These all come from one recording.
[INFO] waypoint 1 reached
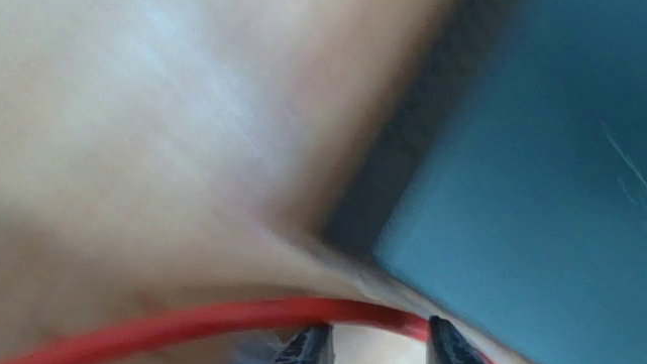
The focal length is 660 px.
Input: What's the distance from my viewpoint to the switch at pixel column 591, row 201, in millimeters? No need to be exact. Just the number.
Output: 154
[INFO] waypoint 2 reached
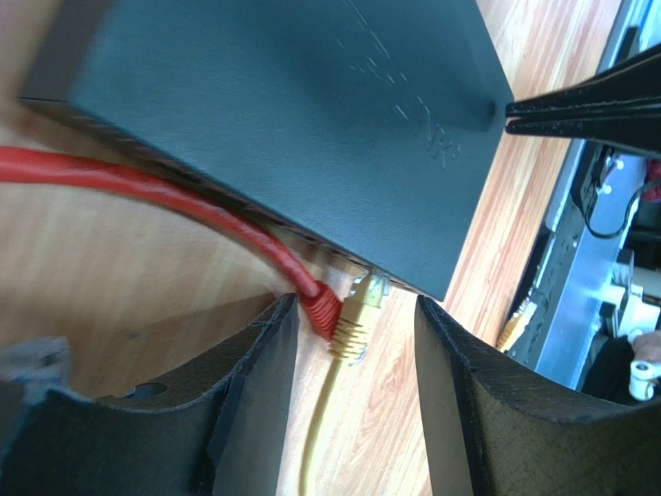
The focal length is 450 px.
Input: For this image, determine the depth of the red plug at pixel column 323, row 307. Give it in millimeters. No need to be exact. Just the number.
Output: 161
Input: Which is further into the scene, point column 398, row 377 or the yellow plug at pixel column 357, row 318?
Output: point column 398, row 377
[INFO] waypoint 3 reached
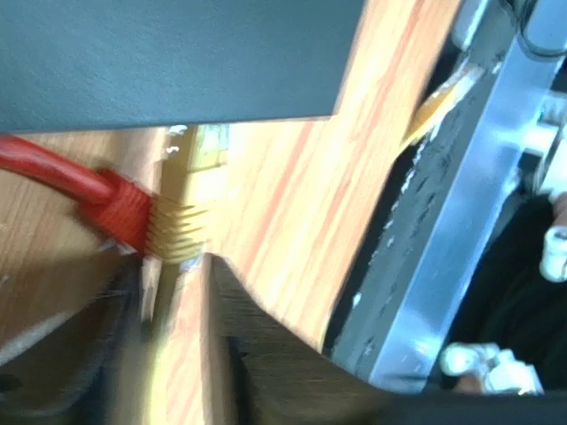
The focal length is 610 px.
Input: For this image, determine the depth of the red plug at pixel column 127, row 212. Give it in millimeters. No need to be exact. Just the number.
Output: 129
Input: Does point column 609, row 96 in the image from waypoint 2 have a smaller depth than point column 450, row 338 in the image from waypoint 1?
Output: nope
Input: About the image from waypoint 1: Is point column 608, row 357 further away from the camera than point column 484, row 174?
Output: yep
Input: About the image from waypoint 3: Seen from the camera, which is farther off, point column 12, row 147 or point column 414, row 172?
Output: point column 414, row 172
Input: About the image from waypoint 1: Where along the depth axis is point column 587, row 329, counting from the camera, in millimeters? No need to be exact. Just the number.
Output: 162
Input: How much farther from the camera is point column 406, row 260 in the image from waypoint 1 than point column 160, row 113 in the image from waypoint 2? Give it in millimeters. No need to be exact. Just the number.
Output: 47
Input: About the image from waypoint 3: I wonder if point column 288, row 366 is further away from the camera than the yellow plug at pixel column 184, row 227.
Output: nope
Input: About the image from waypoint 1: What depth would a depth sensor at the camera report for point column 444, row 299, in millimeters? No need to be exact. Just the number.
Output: 136
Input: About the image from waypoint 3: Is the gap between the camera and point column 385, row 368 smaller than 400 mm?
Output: nope
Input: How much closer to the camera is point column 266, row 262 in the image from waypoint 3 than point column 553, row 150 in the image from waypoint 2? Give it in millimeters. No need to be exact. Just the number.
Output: 127
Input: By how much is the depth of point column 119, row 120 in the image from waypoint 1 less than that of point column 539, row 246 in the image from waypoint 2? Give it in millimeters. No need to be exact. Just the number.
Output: 282
